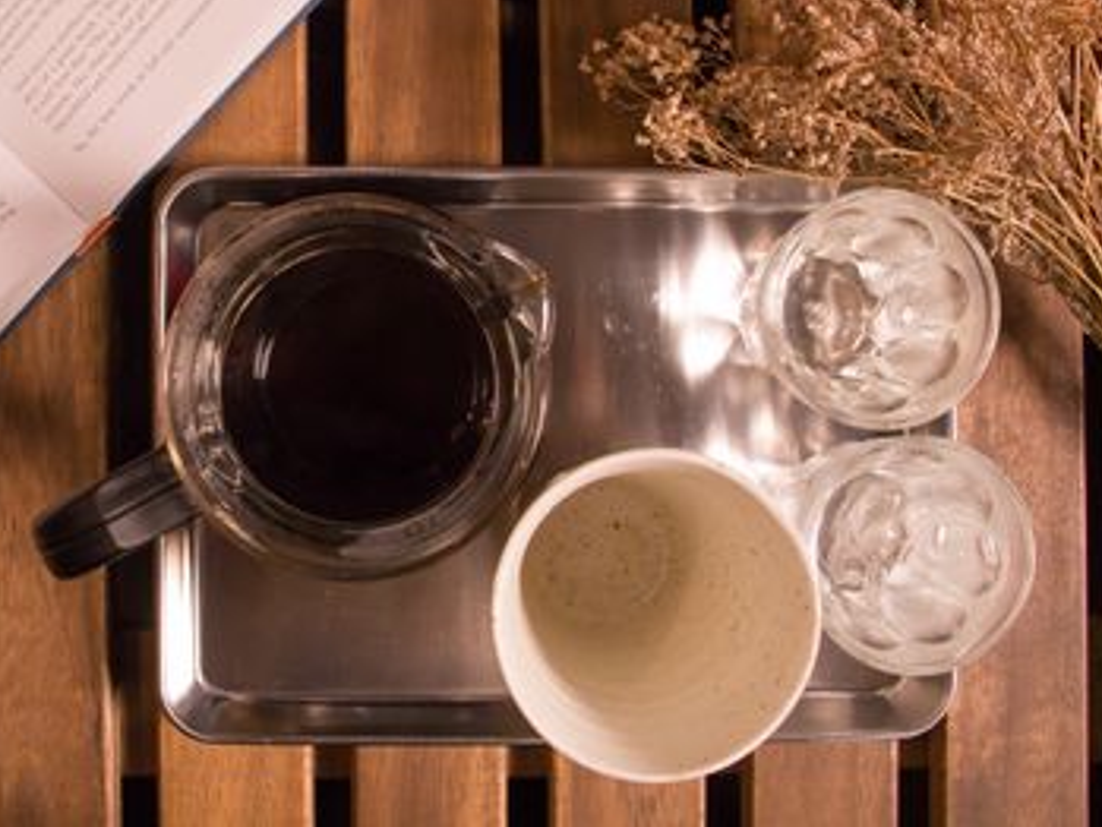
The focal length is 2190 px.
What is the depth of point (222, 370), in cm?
58.6
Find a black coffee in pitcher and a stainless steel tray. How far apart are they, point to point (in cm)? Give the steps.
Black coffee in pitcher: at (358, 386), depth ≈ 59.0 cm
Stainless steel tray: at (604, 402), depth ≈ 61.0 cm
Gap across the image ≈ 6.8 cm
Depth gap = 61.0 − 59.0 = 2.0 cm
Straight-line distance = √(gap across the image² + depth gap²) = √(6.8² + 2.0²) = 7.1 cm
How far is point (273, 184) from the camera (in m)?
0.62
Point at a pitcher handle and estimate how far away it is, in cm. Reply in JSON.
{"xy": [115, 516], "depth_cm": 54.1}
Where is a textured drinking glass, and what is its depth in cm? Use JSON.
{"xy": [876, 310], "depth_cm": 60.8}
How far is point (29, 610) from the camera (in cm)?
63.3
